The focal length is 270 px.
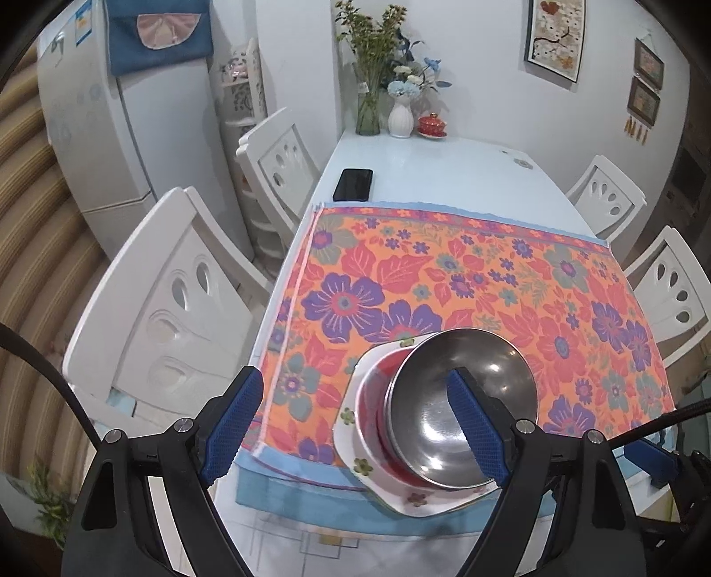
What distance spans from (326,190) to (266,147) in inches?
6.96

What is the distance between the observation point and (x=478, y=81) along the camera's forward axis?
701mm

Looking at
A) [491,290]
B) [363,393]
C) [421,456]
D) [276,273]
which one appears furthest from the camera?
[276,273]

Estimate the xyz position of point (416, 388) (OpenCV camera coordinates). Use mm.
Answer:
(45, 64, 181)

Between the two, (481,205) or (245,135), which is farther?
(481,205)

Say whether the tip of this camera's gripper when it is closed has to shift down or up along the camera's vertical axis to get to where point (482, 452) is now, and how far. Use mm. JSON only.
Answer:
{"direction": "down", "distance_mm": 18}

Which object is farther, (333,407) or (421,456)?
(333,407)

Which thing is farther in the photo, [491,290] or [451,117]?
[451,117]

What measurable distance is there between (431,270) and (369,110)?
0.739 m

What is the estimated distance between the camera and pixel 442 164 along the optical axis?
70.8 cm

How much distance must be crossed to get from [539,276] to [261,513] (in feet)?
1.804

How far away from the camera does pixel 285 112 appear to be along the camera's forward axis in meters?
0.623

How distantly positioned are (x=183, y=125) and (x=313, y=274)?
87.4 centimetres

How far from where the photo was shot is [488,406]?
83 mm

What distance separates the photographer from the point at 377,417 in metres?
0.192

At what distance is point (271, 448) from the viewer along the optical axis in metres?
0.248

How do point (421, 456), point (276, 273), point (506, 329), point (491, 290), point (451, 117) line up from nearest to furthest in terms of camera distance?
point (421, 456) < point (506, 329) < point (491, 290) < point (451, 117) < point (276, 273)

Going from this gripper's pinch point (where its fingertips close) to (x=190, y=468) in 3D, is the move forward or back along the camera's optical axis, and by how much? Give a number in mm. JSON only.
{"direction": "back", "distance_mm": 77}

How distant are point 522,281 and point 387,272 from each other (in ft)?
0.776

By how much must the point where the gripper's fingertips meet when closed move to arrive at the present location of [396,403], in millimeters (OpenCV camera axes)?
(29, 36, 40)

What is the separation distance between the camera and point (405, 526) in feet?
0.655

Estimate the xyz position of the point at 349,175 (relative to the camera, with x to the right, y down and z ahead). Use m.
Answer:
(-0.007, -0.297, 0.627)

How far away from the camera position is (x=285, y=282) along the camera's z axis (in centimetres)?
41.3

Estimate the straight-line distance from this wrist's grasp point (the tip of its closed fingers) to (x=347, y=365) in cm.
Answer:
19.4

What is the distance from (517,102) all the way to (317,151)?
32.46 inches

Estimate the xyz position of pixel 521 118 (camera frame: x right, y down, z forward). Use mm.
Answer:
(682, -723, 771)

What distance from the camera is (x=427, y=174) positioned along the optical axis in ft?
2.168
